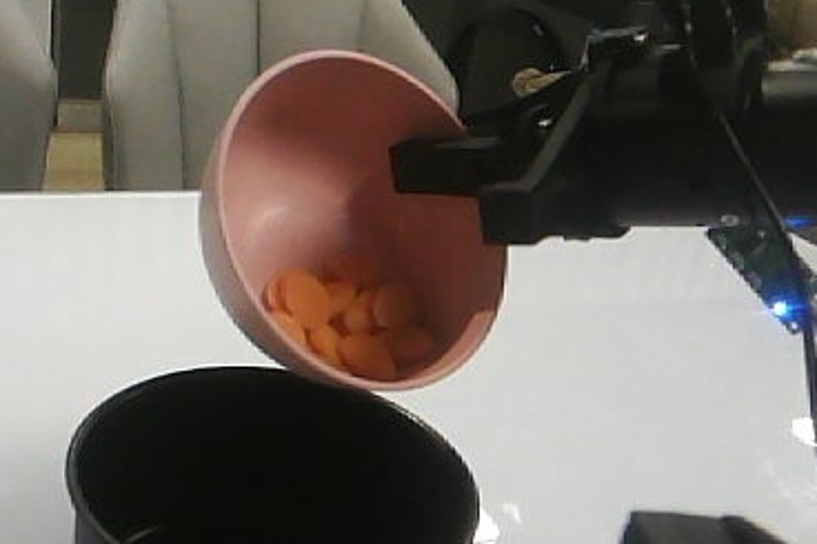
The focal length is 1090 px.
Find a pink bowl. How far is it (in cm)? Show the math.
Location: (298, 192)
Endpoints: (288, 61), (401, 388)
Size in pixels = √((401 - 288)² + (388 - 61)²) = 346 px
Physical size ≈ 13.2 cm
Distance = focal length · physical size / size in pixels = 1090 · 13.2 / 346 = 41.6 cm
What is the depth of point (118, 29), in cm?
129.6
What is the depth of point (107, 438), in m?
0.474
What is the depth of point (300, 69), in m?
0.418
